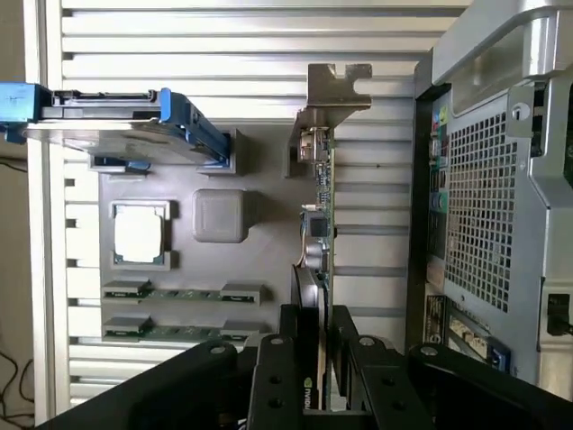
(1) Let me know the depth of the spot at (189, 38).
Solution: 33.4 centimetres
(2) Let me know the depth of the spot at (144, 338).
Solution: 32.3 centimetres
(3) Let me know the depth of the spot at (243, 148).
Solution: 31.7 centimetres
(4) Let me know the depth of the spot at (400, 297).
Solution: 33.6 centimetres
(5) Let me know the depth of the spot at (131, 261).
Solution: 32.8 centimetres
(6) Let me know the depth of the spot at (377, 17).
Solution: 32.3 centimetres
